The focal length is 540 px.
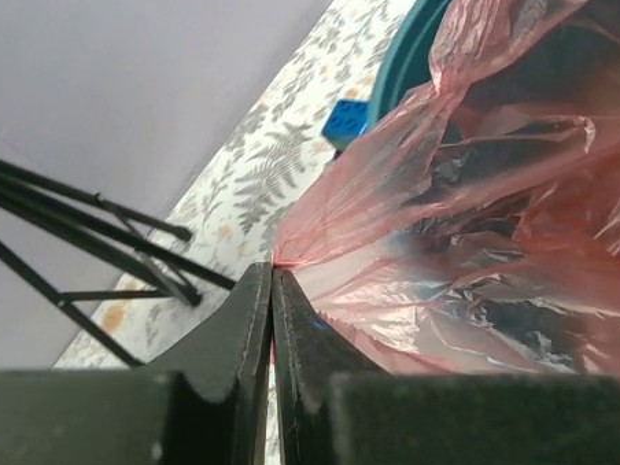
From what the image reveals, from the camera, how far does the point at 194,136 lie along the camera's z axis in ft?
2.337

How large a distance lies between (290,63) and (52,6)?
1.018 feet

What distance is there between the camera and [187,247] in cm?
67.9

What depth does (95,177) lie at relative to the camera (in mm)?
649

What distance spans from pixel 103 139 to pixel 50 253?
0.513ft

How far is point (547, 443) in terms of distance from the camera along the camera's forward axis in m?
0.033

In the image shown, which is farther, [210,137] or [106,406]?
[210,137]

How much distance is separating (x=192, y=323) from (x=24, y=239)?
0.227 meters

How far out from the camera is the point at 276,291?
0.121 meters

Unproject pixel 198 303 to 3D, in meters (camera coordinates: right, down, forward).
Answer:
(-0.130, 0.083, 0.622)

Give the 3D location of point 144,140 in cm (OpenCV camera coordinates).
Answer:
(-21.1, -11.7, 67.1)

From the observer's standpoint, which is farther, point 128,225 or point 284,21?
point 284,21

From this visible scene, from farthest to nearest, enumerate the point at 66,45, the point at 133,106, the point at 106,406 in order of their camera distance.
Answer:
the point at 133,106, the point at 66,45, the point at 106,406

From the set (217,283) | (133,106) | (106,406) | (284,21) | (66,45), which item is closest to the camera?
(106,406)

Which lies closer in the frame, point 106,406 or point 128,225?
point 106,406

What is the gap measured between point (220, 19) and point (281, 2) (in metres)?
0.098

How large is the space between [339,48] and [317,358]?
2.175 ft

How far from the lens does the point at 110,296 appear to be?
55.1 centimetres

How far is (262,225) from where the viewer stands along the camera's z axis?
0.626 m

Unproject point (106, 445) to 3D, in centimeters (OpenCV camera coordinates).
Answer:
(-1.2, 1.2, 3.1)

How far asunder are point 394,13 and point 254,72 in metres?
0.199

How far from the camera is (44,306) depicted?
26.61 inches

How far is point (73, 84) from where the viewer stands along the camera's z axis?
589 mm
